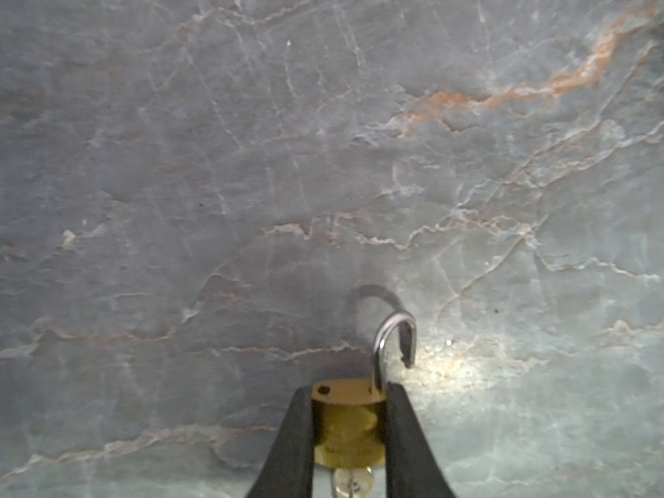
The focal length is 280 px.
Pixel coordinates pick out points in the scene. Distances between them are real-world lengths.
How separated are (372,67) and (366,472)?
0.108 meters

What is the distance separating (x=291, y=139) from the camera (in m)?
0.094

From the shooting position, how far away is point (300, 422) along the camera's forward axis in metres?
0.077

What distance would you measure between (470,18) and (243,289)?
0.117 metres

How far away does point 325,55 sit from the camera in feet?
0.304

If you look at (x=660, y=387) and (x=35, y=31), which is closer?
(x=35, y=31)

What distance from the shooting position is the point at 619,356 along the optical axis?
0.350ft

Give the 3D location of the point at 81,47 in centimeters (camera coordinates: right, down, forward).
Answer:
(-7.8, -5.9, 8.9)

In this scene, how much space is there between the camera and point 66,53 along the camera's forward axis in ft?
0.293

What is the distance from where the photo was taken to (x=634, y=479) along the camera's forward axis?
11.2 centimetres

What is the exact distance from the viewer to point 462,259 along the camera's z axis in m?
0.101

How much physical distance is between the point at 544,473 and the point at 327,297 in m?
0.111

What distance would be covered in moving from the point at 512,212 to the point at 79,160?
0.148 meters

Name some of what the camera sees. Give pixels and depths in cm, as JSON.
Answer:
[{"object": "brass padlock", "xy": [347, 426], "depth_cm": 7.8}]

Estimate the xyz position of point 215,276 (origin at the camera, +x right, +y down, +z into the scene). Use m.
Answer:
(-0.040, 0.009, 0.097)

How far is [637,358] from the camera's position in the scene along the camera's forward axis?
0.107m
